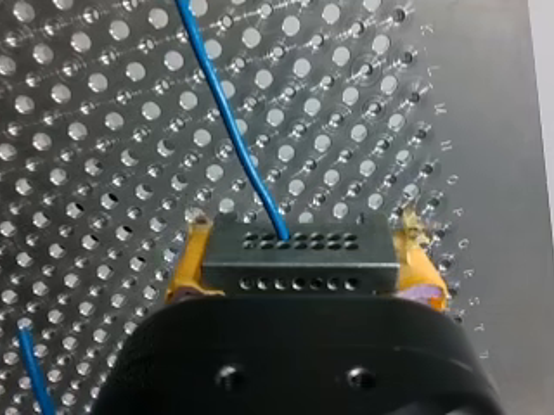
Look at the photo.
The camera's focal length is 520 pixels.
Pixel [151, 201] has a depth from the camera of 289 mm.
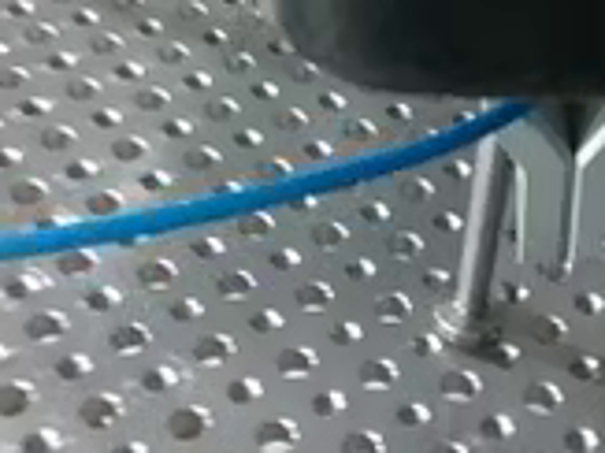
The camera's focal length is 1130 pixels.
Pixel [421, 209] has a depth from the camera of 305 mm.
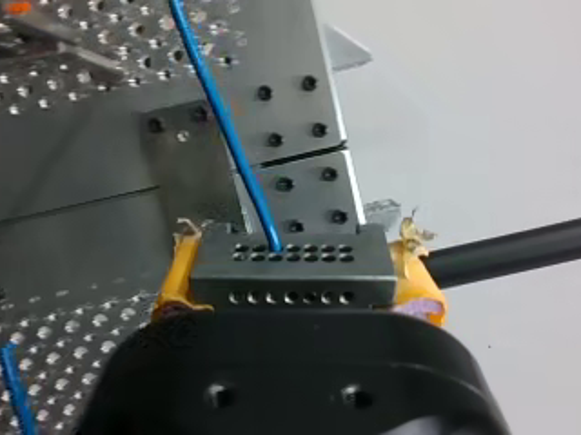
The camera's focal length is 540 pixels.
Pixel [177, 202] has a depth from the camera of 362 mm.
